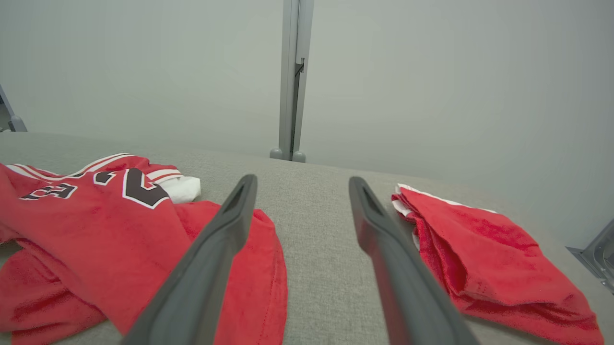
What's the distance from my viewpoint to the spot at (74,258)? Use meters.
0.158 meters
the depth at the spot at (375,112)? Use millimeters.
612 millimeters
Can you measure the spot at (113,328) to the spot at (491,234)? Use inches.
13.6 inches
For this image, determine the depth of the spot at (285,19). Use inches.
20.9 inches
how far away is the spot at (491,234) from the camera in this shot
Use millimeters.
239 millimeters
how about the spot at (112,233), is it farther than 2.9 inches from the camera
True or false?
true
